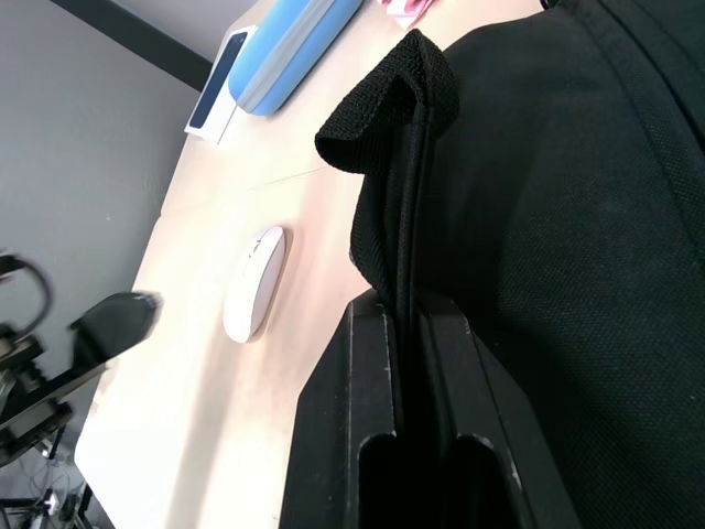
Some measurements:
Query: Out of the surface at (99,478) and the surface at (173,185), which one is the farther away?
Result: the surface at (173,185)
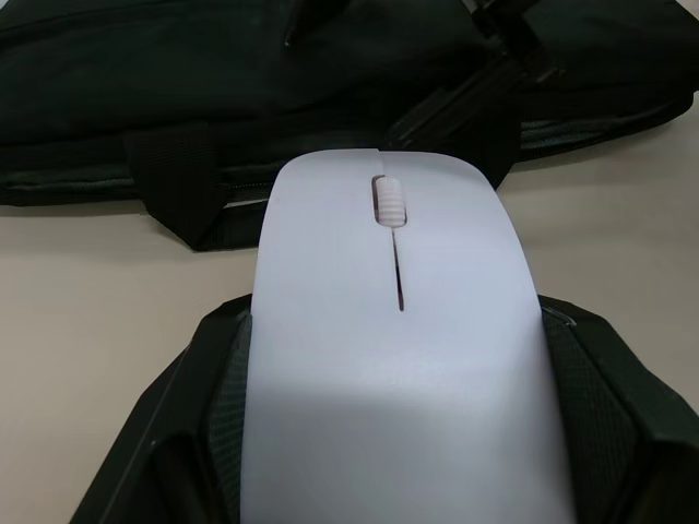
Query: Out of the surface at (43,169) and the surface at (388,185), which one is the farther away?
Result: the surface at (43,169)
